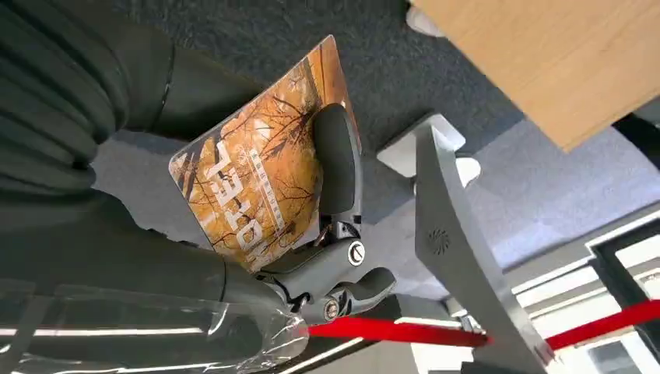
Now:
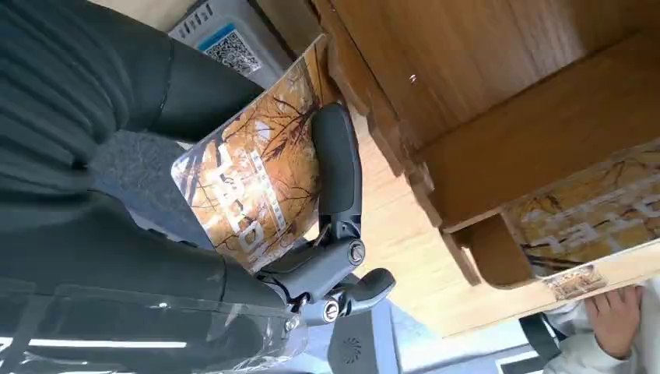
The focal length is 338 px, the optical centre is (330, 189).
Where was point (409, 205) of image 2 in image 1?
out of view
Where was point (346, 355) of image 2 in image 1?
[435, 247]
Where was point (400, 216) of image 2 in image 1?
out of view
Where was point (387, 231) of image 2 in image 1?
out of view
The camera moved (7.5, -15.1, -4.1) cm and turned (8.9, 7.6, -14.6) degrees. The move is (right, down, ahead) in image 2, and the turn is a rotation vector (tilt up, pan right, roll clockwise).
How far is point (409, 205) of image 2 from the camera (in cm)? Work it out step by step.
Match in image 1: out of view, so can't triangulate
Depth ≈ 31.1 cm
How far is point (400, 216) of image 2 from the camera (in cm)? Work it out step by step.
Match in image 1: out of view, so can't triangulate
Depth ≈ 32.1 cm
